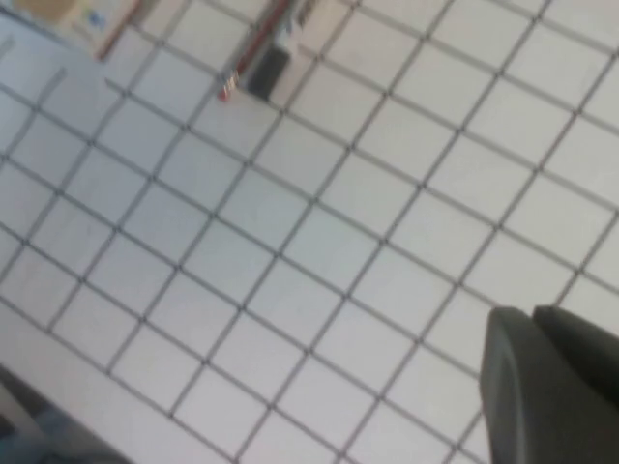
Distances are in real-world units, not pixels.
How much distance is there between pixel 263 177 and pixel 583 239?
0.182 m

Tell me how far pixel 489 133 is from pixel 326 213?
102 mm

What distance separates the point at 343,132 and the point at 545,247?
0.129 meters

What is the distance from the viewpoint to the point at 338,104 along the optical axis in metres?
0.349

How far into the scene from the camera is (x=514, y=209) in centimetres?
32.3

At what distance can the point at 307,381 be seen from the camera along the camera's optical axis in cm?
33.5

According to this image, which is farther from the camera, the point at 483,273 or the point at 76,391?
the point at 76,391

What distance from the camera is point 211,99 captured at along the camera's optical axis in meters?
0.365

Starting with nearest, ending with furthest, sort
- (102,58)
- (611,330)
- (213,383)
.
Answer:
(611,330), (213,383), (102,58)

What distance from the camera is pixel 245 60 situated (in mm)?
362

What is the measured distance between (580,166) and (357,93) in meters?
0.130

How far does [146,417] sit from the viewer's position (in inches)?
13.83

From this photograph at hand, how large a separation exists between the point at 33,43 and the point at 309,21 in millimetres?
186

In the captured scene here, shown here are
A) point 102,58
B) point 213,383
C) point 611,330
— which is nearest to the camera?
point 611,330

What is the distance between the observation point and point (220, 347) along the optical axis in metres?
0.347

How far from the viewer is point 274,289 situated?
1.130 feet

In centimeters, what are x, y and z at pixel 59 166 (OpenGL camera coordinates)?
(-15.6, 4.6, -37.9)

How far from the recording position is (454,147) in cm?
33.3

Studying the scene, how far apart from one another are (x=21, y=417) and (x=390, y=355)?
23.1 cm

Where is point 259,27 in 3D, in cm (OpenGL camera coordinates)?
(-2.6, 13.1, -36.3)

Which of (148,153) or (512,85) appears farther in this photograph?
(148,153)

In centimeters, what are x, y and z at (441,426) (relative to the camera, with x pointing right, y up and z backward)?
(7.6, -10.2, -31.9)

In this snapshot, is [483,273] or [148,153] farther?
[148,153]
